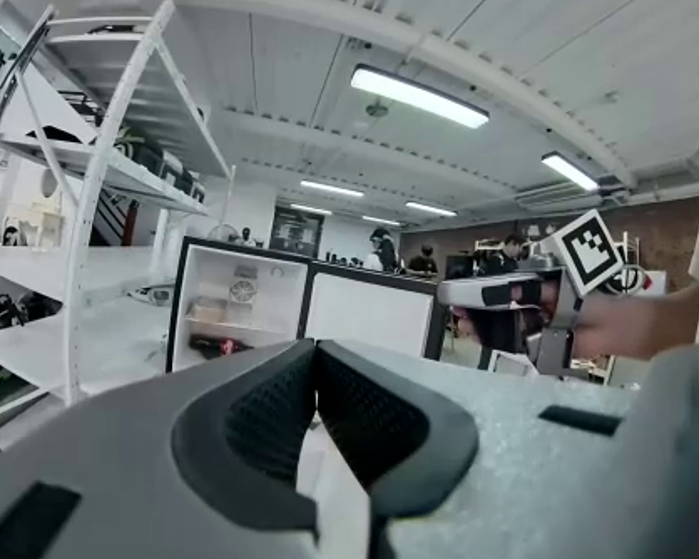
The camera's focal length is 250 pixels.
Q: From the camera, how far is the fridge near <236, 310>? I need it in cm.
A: approx. 93.3 centimetres
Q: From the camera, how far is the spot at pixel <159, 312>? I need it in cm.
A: approx. 143.6 centimetres
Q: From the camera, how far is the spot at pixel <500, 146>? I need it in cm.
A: approx. 271.8 centimetres
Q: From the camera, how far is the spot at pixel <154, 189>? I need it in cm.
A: approx. 83.5 centimetres
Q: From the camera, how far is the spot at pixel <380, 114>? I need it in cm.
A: approx. 183.3 centimetres
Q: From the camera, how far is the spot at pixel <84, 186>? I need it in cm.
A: approx. 41.0 centimetres
